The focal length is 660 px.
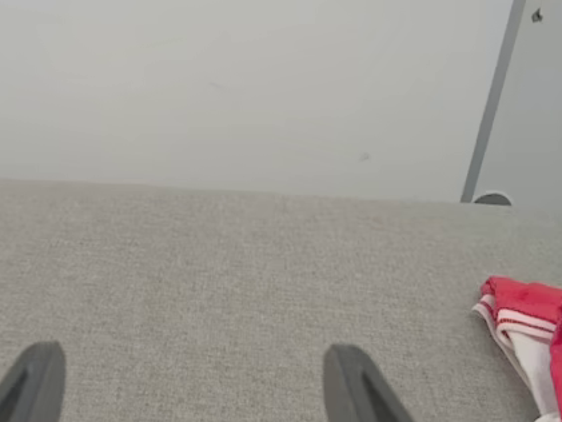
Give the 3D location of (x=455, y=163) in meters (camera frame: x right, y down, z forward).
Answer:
(0.166, -0.045, 0.675)

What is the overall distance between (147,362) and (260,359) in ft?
0.166

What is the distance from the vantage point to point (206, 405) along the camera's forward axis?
26.8 cm

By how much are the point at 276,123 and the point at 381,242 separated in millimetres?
274

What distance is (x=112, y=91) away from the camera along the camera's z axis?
62.6 cm

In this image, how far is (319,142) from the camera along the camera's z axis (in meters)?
0.660

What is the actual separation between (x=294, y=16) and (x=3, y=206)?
1.056ft

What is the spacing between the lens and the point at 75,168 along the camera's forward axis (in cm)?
66.0

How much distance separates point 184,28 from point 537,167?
402 mm

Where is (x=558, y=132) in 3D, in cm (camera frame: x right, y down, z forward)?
(28.2, -8.0, 73.3)

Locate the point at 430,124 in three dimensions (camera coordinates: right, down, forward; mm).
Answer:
(138, -81, 656)

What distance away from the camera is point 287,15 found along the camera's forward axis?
603 millimetres

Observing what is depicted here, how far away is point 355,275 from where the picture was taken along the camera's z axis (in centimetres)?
36.7

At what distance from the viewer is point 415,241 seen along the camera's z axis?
0.413 m

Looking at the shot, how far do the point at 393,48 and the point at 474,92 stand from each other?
8.7 cm

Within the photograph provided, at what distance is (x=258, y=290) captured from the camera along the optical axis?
341 millimetres

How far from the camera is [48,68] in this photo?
612 mm

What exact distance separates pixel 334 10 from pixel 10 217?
35.0 centimetres
